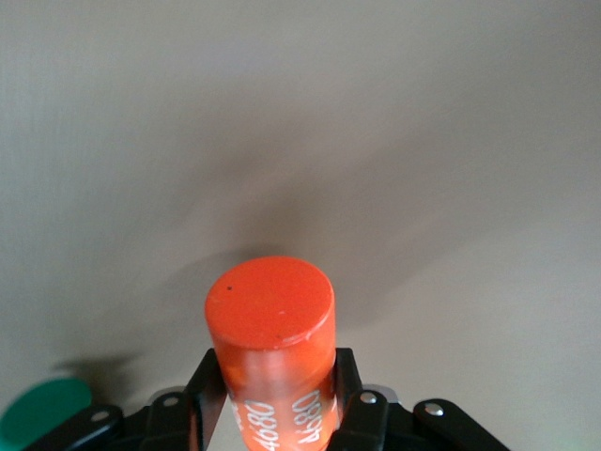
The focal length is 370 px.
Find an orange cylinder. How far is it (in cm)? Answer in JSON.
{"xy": [269, 305], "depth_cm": 12.6}
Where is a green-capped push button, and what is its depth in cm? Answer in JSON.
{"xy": [53, 401], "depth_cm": 17.8}
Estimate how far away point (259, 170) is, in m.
0.157
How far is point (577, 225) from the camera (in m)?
0.199
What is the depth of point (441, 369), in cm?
24.2
